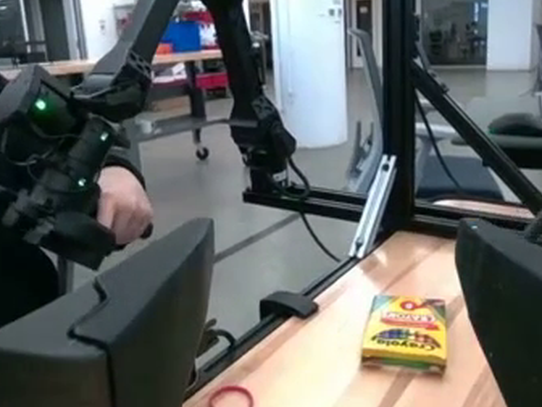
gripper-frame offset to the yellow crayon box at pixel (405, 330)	0.099 meters right / 0.268 meters down / 0.292 meters forward
